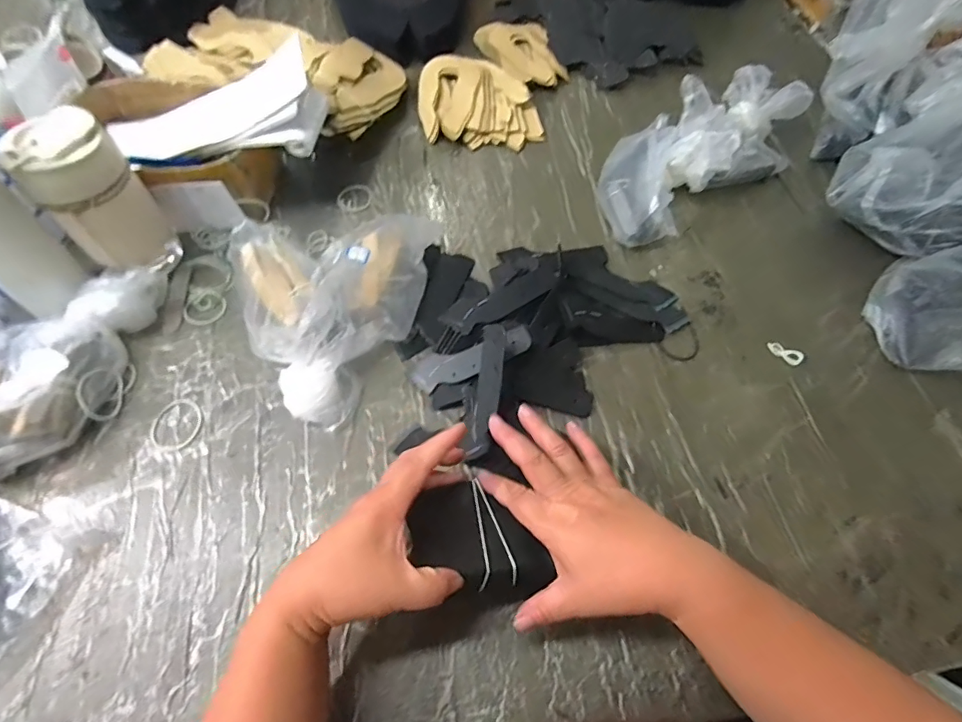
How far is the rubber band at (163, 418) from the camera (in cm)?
46.1
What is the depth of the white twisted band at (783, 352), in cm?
51.1
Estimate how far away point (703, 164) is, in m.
0.57
